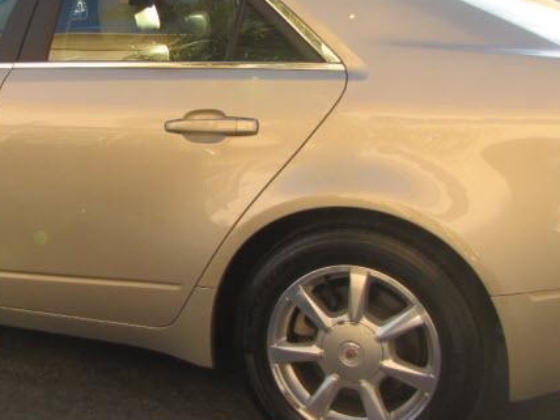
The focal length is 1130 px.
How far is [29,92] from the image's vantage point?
12.2ft

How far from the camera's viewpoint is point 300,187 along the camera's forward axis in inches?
133

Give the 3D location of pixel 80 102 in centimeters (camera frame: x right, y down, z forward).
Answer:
(-65, -35, 363)

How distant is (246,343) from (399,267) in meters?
0.56

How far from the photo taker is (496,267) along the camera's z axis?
3260 millimetres

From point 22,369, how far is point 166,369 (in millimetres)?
547

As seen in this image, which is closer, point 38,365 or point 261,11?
point 261,11

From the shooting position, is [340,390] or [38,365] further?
[38,365]

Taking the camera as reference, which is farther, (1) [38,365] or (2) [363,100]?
(1) [38,365]

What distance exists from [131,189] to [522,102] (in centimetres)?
122

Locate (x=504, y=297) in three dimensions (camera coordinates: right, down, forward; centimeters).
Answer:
(63, 24, 329)

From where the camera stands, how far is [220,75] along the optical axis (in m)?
3.55

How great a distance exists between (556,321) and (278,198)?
2.81 ft

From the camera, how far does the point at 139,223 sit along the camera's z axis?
359 centimetres

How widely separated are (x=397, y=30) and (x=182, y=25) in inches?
28.3

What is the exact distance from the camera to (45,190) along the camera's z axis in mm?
3674

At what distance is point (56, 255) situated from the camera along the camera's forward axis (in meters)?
3.74

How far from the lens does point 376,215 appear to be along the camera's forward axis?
338cm

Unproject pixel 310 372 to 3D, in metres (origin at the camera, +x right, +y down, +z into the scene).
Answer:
(0.09, 0.51, 3.63)

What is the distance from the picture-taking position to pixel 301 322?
3568mm

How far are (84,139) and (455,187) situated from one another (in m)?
1.19
